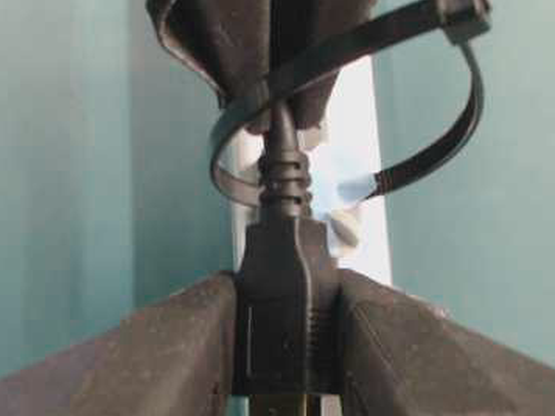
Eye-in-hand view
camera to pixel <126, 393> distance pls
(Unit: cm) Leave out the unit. 9.0
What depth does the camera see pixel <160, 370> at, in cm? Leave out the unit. 9.8
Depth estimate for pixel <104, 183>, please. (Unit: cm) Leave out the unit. 21.7
